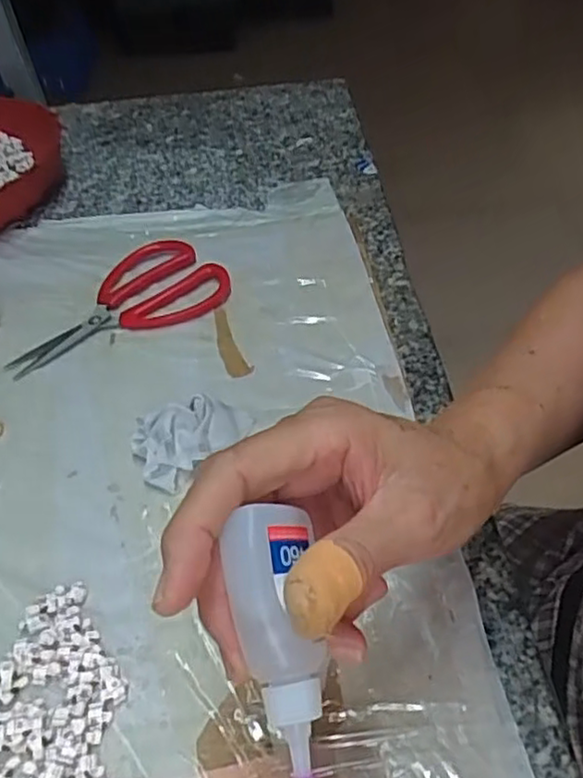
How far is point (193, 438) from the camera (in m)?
0.372
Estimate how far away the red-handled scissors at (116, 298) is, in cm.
48.5
